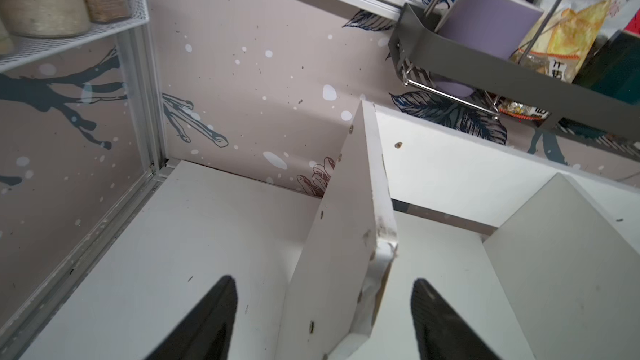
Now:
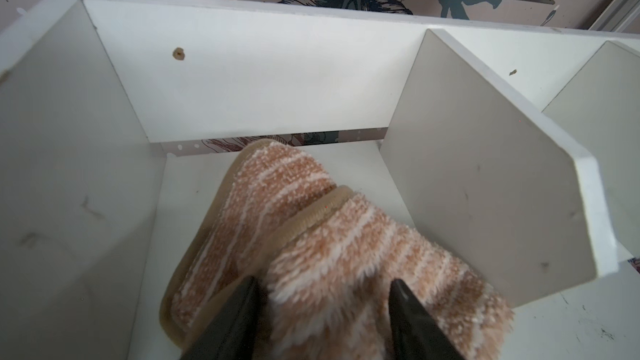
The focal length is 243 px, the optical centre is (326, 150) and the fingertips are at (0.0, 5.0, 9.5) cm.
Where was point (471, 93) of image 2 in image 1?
[592, 231]
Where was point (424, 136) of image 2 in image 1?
[540, 247]
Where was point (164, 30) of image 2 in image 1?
[399, 132]
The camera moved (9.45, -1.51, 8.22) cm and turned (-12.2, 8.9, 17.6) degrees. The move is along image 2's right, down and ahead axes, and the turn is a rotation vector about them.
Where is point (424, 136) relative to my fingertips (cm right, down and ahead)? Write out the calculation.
Match in image 1: (540, 247)
Lens distortion: small
With the camera's turn undone = (540, 247) rotated by (12.2, -8.9, -17.6) degrees = (485, 131)
Shift in x = 485 - 424 = 61 px
Pixels from centre = 485 - 326 = 159 px
Depth = (focal length * move right - pixels from centre * move ahead) / shift = (243 * 9.45 - 159 * 8.22) / 61 = (2296.35 - 1306.98) / 61 = 989.37 / 61 = 16.2 cm
Right of the camera = (x - centre x) * depth / focal length = (424 - 326) * 16.2 / 243 = 6.5 cm
Down from the camera = (y - centre y) * depth / focal length = (136 - 150) * 16.2 / 243 = -0.9 cm
Offset = (right, down, depth) - fingertips = (6.5, -0.9, 16.2) - (0.0, 5.0, 9.5) = (6.5, -5.9, 6.7) cm
Between the fingers? no
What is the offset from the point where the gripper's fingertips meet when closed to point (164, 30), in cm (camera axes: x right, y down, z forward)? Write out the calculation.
Match in image 1: (399, 132)
Lens distortion: small
With the camera's turn undone = (399, 132) rotated by (12.2, -8.9, -17.6) degrees = (345, 64)
Shift in x = 345 - 164 = 181 px
Pixels from centre = 345 - 326 = 19 px
Depth = (focal length * move right - pixels from centre * move ahead) / shift = (243 * 9.45 - 19 * 8.22) / 181 = (2296.35 - 156.18) / 181 = 2140.17 / 181 = 11.8 cm
Right of the camera ≈ -7.9 cm
Down from the camera ≈ -5.4 cm
Offset = (right, down, depth) - fingertips = (-7.9, -5.4, 11.8) - (0.0, 5.0, 9.5) = (-7.9, -10.4, 2.3) cm
Between the fingers? no
